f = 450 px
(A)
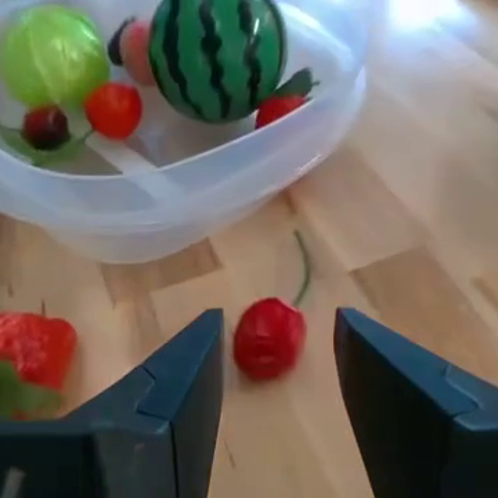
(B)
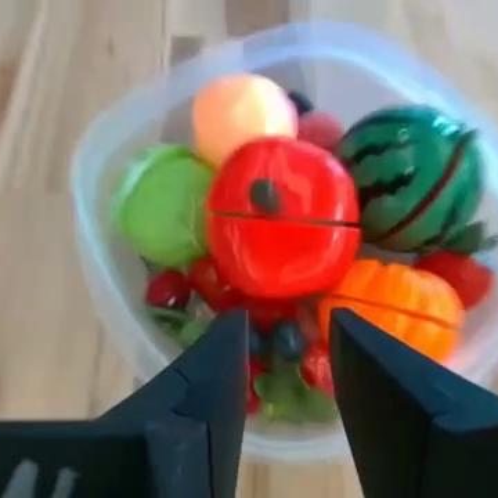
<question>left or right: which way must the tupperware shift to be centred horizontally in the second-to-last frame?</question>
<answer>Right.</answer>
